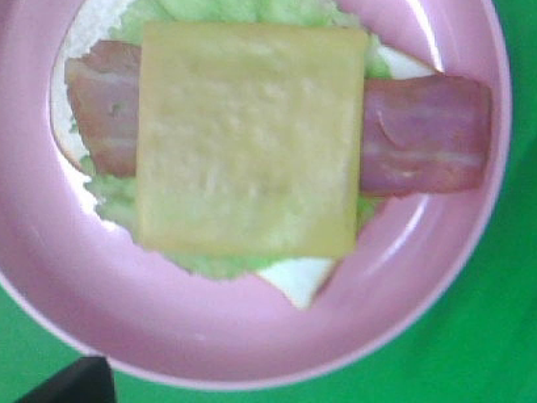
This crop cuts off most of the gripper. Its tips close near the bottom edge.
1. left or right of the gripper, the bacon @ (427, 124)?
right
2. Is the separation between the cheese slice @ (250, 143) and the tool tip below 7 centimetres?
no
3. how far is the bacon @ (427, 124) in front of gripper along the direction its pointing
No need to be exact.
14 centimetres
